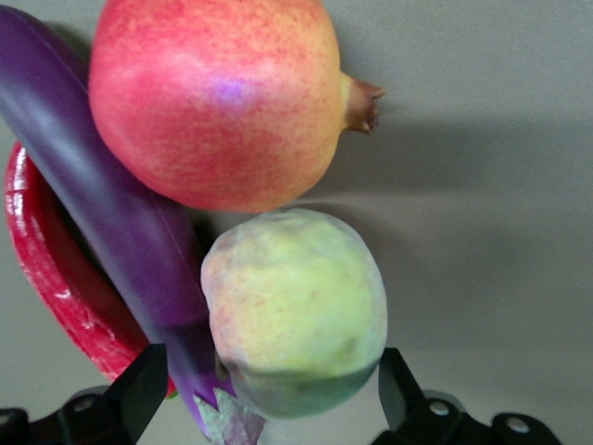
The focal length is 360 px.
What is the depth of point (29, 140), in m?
0.129
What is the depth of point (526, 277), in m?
0.170
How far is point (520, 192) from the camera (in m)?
0.156
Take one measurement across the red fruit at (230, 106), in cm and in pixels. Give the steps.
Physical size: about 8.1 cm
Opposite edges: (91, 106), (373, 106)
Size in pixels = 373 - 91 = 282 px
